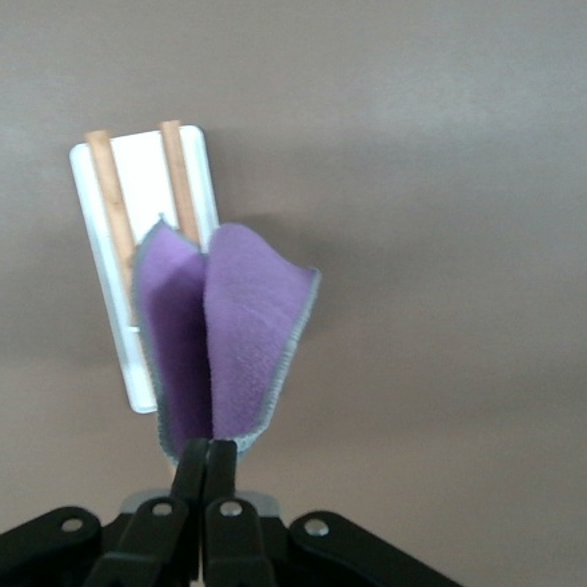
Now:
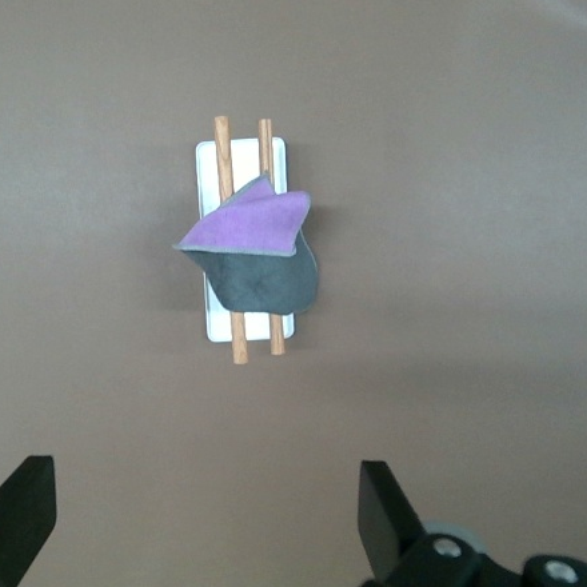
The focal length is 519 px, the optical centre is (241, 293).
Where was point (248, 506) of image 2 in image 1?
hidden
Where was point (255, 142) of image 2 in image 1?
[156, 137]
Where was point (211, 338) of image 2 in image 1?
[136, 407]
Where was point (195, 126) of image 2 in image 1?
[65, 119]
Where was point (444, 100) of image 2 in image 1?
[414, 50]
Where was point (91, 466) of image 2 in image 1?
hidden
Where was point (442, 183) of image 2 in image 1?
[415, 166]
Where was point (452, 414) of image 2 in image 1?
[439, 441]
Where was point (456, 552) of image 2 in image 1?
on the gripper
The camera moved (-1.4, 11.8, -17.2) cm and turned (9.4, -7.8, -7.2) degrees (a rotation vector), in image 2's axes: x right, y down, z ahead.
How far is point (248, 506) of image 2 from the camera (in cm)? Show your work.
In image 1: hidden, so can't triangulate
Depth by eye ≈ 66.6 cm
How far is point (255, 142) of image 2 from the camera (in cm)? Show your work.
In image 1: (156, 137)
Lens distortion: small
Corrected for the turn = (156, 137) rotated by (-9.4, 7.8, 7.2) degrees = (243, 223)
Disparity in y = 223 − 142 = 81 px
Pixels from centre = 223 − 293 = -70 px
Depth = (focal length × move down − pixels from centre × move ahead) / disparity = (519 × 11.8 − (-70) × (-17.2)) / 81 = (6124.2 − 1204) / 81 = 4920.2 / 81 = 60.7 cm
